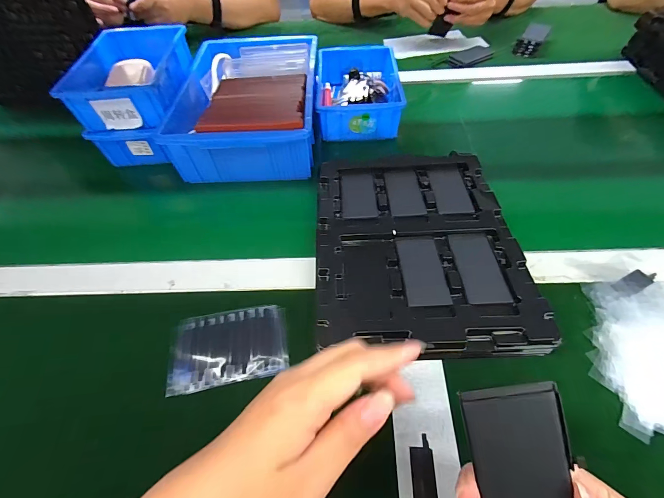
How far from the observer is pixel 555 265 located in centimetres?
34.9

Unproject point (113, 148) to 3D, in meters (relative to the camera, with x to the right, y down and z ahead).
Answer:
(-0.328, -0.150, 0.464)

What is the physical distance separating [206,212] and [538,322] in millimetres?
998

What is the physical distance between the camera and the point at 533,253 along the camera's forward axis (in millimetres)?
366

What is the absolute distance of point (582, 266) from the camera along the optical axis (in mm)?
349

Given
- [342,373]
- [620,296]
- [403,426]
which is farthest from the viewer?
[620,296]

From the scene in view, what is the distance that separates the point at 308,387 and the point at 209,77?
0.55 m

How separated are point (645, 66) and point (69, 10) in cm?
99.4

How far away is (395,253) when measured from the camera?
34.3cm

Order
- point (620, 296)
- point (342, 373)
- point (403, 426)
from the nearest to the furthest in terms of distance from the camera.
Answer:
point (342, 373) → point (403, 426) → point (620, 296)

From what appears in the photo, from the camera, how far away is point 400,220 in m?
0.37

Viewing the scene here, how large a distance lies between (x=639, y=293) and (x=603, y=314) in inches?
2.09

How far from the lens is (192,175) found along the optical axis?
0.45m

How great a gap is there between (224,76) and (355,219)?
36.5cm

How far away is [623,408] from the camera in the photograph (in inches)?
10.55

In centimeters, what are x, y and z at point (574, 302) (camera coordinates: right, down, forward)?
(25.4, 5.6, 32.4)

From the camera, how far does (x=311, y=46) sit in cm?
52.7

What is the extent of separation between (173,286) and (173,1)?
655mm

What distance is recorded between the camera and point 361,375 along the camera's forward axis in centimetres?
16.2

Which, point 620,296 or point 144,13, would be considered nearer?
point 620,296

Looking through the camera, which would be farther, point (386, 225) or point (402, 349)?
point (386, 225)

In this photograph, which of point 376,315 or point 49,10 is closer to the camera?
point 376,315

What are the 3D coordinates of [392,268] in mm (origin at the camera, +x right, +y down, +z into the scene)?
(65, 21, 333)
